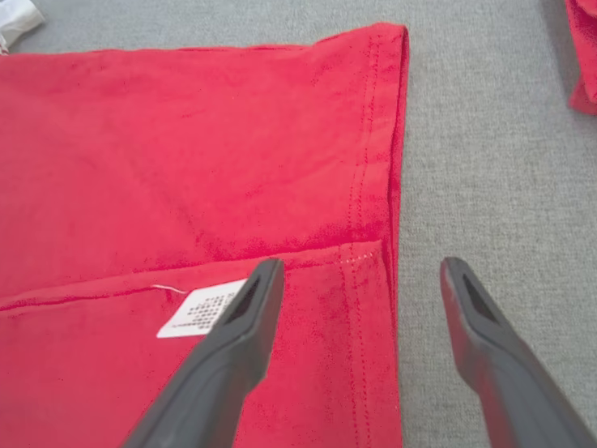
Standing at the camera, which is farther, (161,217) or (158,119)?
(158,119)

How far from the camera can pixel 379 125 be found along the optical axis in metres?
0.189

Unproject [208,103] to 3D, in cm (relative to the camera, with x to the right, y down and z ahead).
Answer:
(-4.8, -6.6, 23.2)

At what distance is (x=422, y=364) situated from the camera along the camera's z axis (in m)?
0.150

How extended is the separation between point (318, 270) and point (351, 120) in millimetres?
81

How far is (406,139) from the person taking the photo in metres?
0.188

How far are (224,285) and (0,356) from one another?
0.120 m

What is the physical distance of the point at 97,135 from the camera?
0.244 metres

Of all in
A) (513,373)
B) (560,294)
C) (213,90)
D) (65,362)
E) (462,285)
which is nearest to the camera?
(513,373)

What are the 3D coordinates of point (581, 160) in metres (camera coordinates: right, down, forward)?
(0.126, -0.029, 0.159)

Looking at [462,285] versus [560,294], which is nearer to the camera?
[462,285]

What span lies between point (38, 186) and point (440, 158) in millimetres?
215

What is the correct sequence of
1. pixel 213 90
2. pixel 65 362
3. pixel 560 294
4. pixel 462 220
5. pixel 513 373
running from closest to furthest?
pixel 513 373 → pixel 560 294 → pixel 462 220 → pixel 65 362 → pixel 213 90

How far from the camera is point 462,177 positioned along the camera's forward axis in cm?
17.2

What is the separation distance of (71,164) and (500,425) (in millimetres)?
246

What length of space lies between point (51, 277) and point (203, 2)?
7.58 inches

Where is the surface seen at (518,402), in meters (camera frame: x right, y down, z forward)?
(0.036, 0.030, 0.061)

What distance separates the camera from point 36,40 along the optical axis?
12.27 inches

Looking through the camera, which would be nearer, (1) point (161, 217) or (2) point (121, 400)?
(2) point (121, 400)

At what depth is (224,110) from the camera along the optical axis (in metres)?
0.226

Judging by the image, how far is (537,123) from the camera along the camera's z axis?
0.172 metres

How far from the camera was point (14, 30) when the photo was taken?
0.307m
